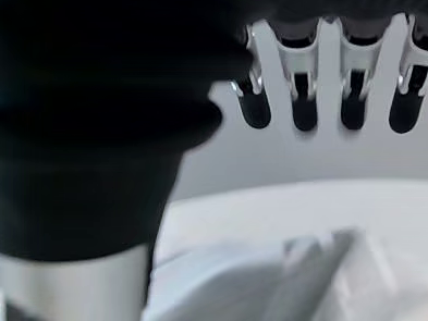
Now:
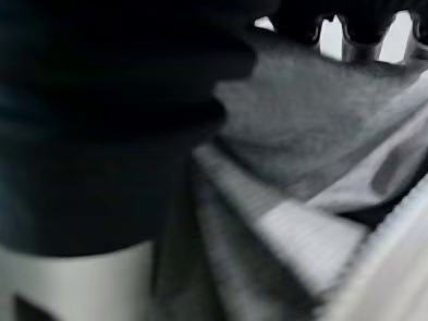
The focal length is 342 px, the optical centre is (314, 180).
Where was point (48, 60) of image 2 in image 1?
on the gripper
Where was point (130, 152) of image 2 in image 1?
on the gripper
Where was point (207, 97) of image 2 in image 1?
on the gripper
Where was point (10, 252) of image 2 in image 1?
on the gripper
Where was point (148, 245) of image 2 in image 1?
on the gripper
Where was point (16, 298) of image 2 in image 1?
on the gripper
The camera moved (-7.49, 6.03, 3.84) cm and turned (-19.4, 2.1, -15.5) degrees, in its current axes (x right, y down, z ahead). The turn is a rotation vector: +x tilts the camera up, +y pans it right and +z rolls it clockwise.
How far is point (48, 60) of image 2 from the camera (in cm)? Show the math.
Match in image 1: it moves with the camera, so can't triangulate
Depth ≈ 4.5 cm
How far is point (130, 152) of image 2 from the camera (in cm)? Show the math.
Match in image 1: it moves with the camera, so can't triangulate
Depth ≈ 5.4 cm
